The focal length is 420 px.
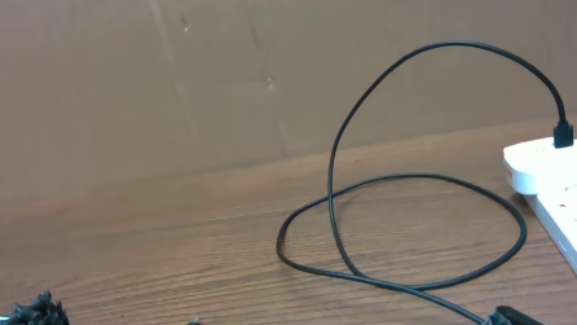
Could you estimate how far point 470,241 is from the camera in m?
0.379

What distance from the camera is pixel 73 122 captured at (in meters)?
0.713

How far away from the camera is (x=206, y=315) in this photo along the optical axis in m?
0.380

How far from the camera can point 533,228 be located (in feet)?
1.219

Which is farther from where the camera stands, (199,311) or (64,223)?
(64,223)

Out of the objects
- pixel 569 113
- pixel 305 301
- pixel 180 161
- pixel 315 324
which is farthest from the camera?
pixel 180 161

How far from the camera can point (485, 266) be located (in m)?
0.344

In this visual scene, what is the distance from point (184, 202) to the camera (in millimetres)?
610

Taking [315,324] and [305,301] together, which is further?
[305,301]

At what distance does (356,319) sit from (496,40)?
407 mm

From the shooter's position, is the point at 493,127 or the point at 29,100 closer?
the point at 493,127

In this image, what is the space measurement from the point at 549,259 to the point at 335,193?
0.241m

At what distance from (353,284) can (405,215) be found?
109 millimetres

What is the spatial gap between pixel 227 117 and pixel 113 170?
24.5 centimetres

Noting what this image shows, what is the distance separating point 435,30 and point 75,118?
583 mm

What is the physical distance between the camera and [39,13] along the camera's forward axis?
64.3 cm

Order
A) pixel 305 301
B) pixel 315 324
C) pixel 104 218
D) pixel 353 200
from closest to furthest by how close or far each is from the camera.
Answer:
pixel 315 324
pixel 305 301
pixel 353 200
pixel 104 218

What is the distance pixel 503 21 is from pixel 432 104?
0.132 meters

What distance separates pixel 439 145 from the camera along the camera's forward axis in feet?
1.856

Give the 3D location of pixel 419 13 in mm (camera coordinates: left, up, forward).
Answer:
(-168, 191, 543)

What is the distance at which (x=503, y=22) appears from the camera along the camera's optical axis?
0.529 meters

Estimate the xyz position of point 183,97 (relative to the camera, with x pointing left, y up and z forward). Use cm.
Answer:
(16.4, 10.0, 65.5)

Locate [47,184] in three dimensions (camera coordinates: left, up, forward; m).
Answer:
(0.454, -0.042, 0.781)
